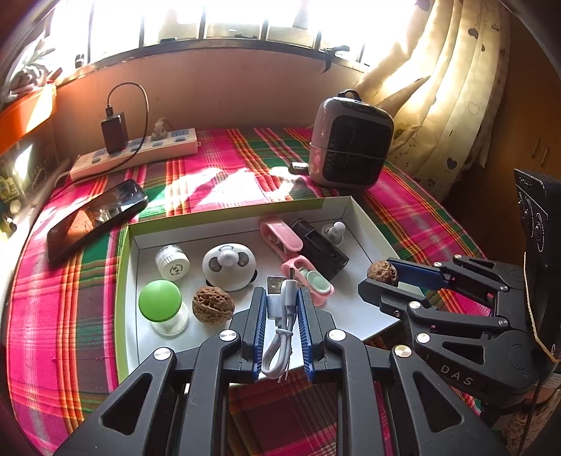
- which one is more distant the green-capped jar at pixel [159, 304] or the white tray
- In this photo, of the green-capped jar at pixel [159, 304] and the white tray, the more distant one is the white tray.
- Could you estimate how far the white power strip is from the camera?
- By my estimate, the white power strip is 287 mm from the camera.
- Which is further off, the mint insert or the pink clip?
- Checking the mint insert against the pink clip, the farther from the camera turns out to be the pink clip.
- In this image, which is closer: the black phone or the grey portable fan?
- Comparing how far the black phone and the grey portable fan are from the camera, the nearer is the black phone.
